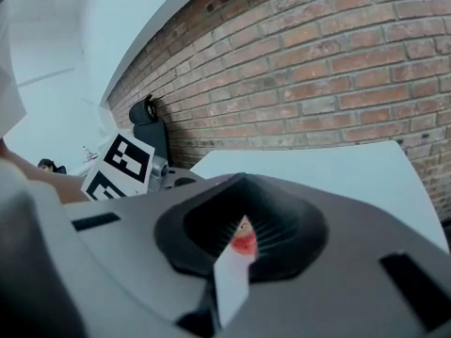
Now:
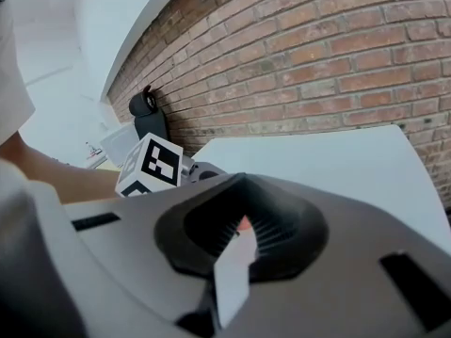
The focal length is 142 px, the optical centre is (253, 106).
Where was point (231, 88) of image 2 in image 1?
[232, 101]
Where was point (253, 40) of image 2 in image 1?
[257, 56]
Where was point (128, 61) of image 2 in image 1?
[130, 69]
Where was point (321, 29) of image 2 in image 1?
[323, 48]
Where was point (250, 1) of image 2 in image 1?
[255, 18]
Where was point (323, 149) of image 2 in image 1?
[322, 164]
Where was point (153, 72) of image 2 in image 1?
[156, 82]
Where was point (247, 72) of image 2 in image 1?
[249, 87]
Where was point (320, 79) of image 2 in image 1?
[321, 96]
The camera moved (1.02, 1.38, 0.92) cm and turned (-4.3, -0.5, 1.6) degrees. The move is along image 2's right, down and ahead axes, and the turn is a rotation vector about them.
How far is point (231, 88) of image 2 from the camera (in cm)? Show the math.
In image 1: (232, 101)
Lens distortion: small
With the camera's turn undone = (232, 101) rotated by (4.3, 0.5, -1.6) degrees = (233, 91)
Shift in y = 91 - 88 = 3 px, too small to triangulate
Depth: about 55.8 cm
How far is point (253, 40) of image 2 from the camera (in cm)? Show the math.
In image 1: (257, 56)
Lens distortion: small
With the camera's turn undone = (257, 56) rotated by (4.3, 0.5, -1.6) degrees = (257, 44)
Shift in x = 257 - 253 = 4 px, too small to triangulate
Depth: about 44.5 cm
